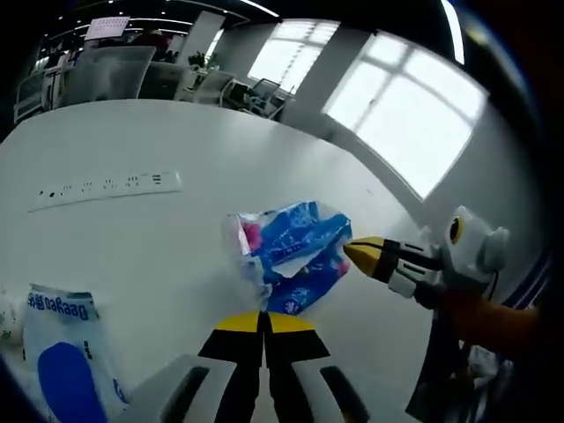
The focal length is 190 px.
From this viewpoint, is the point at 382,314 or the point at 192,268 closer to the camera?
the point at 192,268

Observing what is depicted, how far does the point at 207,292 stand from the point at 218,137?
37.7 centimetres

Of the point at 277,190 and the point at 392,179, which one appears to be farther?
the point at 392,179

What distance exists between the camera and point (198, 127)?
16.45 inches

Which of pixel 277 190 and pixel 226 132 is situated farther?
pixel 226 132

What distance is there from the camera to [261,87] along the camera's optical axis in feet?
6.83

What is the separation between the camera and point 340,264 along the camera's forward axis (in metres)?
0.18

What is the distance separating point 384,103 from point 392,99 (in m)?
0.12

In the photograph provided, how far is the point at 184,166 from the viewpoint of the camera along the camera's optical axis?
0.30 metres

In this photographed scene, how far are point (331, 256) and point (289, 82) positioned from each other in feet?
10.67

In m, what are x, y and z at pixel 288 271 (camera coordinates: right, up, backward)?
(0.009, -0.038, -0.137)

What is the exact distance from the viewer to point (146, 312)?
0.459ft

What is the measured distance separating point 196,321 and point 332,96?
104.47 inches

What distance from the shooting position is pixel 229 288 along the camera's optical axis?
201 mm

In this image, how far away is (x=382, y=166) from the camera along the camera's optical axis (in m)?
1.74

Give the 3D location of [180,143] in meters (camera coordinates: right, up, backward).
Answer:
(-0.210, 0.169, -0.342)

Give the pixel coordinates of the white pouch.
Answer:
[61,370]

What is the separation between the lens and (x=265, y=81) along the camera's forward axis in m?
2.03
